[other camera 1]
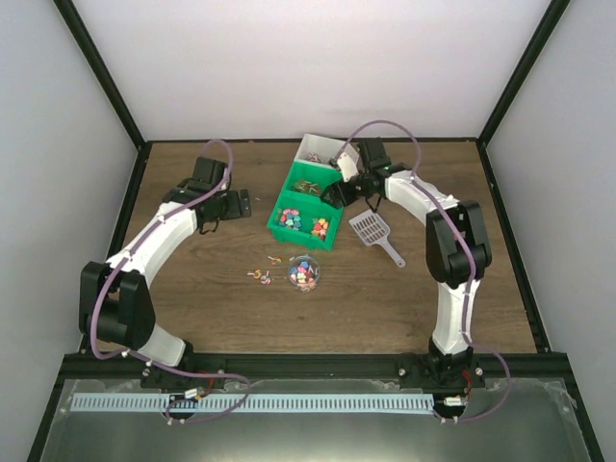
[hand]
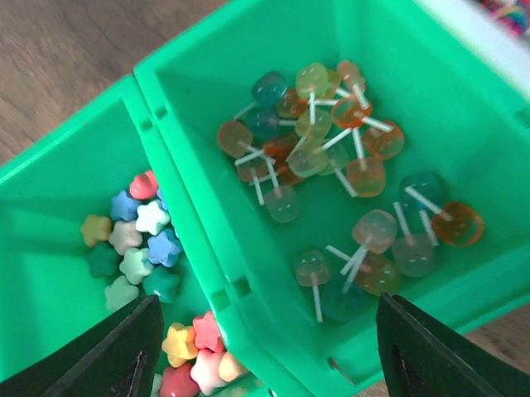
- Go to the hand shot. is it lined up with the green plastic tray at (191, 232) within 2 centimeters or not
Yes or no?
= no
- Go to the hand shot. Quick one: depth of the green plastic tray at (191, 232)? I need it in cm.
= 13.1
